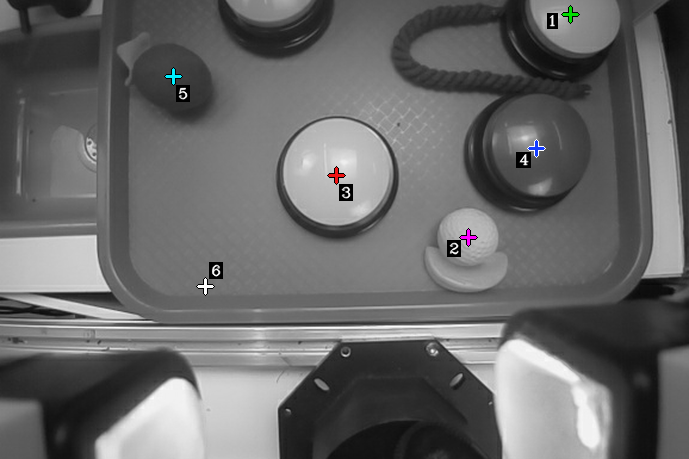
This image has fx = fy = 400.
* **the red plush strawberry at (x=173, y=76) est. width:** 0.043 meters
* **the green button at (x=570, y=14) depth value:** 0.263 meters
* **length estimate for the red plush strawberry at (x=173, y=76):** 0.071 meters
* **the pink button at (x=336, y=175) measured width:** 0.077 meters
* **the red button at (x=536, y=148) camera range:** 0.254 meters
